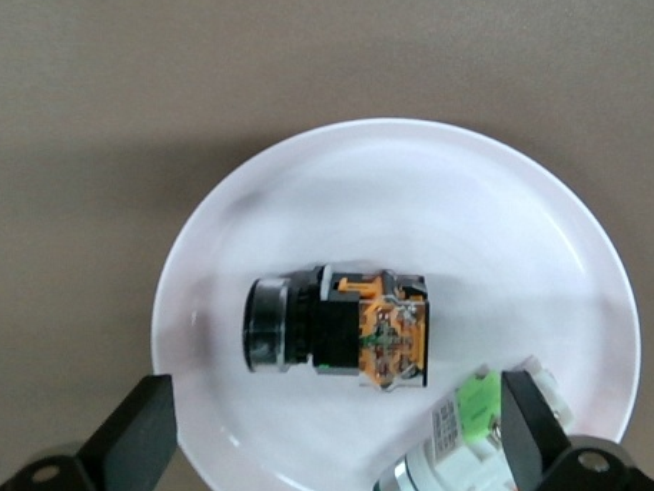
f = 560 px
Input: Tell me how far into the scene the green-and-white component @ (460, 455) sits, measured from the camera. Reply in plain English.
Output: The picture puts the green-and-white component @ (460, 455) at a depth of 19.4 centimetres.
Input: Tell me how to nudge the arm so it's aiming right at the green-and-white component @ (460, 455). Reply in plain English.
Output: The gripper is lined up with the green-and-white component @ (460, 455) once it moves 4.2 centimetres right and 4.0 centimetres down.
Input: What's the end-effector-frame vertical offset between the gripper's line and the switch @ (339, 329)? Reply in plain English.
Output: The gripper's vertical error to the switch @ (339, 329), expressed in its own frame, is 0.4 centimetres up.
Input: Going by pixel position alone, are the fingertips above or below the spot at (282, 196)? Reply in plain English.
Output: In the picture, the fingertips are below the spot at (282, 196).
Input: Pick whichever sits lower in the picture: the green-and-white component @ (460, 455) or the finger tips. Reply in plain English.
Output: In the picture, the green-and-white component @ (460, 455) appears lower than the finger tips.
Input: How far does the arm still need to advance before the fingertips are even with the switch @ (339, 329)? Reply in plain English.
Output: The along-axis distance from the fingertips to the switch @ (339, 329) works out to 3.1 centimetres.
